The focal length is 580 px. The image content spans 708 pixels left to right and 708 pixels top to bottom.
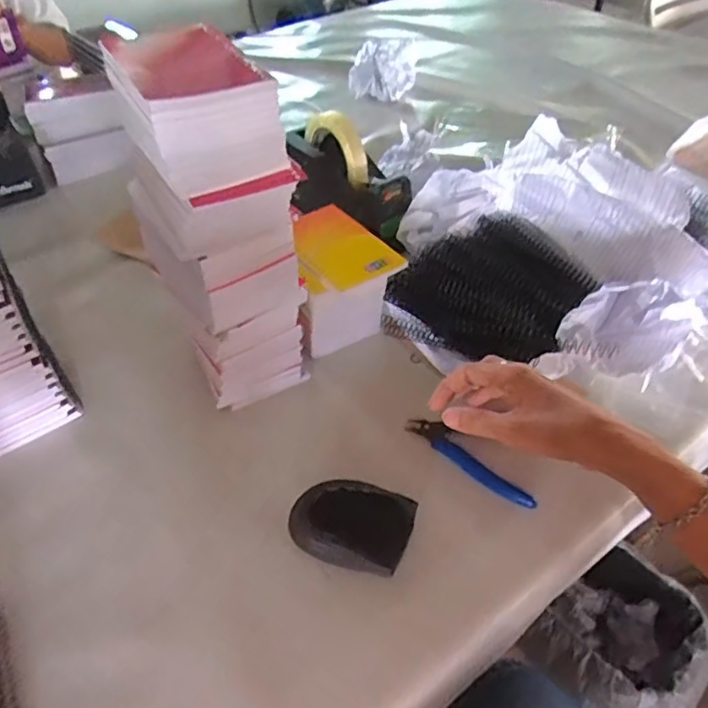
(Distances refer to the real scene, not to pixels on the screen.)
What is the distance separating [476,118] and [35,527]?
0.83 meters

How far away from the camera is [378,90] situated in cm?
96.9

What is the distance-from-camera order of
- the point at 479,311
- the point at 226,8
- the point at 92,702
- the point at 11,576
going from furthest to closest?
the point at 226,8 > the point at 479,311 > the point at 11,576 > the point at 92,702

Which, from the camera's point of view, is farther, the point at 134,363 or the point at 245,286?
the point at 134,363

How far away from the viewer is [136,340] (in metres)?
0.59

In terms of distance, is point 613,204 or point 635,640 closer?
point 613,204

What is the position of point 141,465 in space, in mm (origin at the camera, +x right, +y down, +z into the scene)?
(-177, 93, 483)

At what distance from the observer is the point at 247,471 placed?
0.49m

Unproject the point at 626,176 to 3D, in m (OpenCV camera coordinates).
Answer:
(0.259, -0.169, 0.552)

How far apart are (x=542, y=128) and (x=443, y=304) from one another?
0.21 m

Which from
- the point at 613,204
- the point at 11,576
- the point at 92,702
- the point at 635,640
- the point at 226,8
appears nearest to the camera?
the point at 92,702

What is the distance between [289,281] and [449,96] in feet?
2.20

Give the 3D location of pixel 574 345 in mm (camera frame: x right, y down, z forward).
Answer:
(189, -8, 497)

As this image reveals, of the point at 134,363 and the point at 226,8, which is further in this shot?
the point at 226,8

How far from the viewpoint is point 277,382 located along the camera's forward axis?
1.768ft

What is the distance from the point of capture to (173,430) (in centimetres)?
51.3

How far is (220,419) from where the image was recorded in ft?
1.73

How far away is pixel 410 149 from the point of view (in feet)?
2.40

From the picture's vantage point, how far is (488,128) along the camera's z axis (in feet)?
3.04

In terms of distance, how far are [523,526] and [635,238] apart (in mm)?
322

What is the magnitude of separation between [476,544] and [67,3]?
191.5 cm

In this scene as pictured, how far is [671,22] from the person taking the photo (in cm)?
150.5

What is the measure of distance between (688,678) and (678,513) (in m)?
0.59
